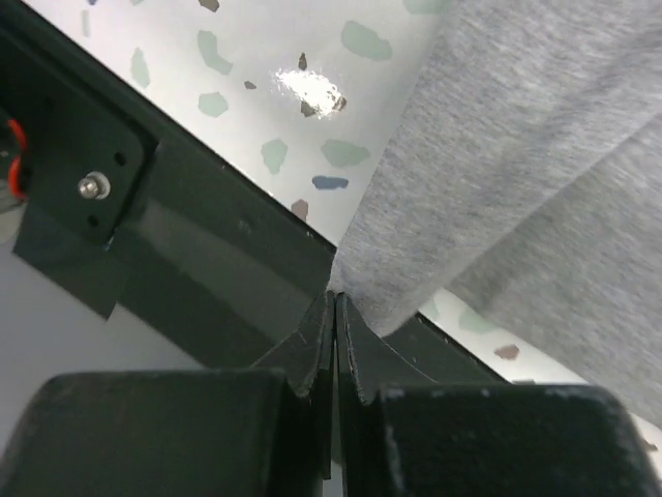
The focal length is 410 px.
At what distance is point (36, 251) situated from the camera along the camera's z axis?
229 millimetres

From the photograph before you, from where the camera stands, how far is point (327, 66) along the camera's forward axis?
0.532 ft

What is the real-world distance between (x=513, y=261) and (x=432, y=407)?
0.519ft

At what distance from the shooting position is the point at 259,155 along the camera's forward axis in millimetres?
184

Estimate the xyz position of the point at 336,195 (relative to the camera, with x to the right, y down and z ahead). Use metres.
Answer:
(-0.001, -0.027, 0.184)

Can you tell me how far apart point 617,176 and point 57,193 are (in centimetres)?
25.4

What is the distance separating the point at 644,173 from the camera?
14.9cm

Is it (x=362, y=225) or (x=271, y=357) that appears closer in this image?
(x=271, y=357)

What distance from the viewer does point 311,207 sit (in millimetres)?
189

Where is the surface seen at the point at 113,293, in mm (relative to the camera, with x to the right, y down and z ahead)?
(-128, 22, 229)

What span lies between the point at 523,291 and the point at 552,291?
0.01m

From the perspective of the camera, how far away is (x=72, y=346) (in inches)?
10.18

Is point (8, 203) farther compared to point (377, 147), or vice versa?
point (8, 203)

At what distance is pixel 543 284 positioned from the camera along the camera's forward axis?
0.574 feet

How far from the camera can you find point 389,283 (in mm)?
167

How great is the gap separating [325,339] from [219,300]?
13.0 centimetres

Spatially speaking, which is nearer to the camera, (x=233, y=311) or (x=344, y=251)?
(x=344, y=251)

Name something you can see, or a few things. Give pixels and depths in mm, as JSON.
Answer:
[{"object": "black rail", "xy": [207, 249], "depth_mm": 206}]
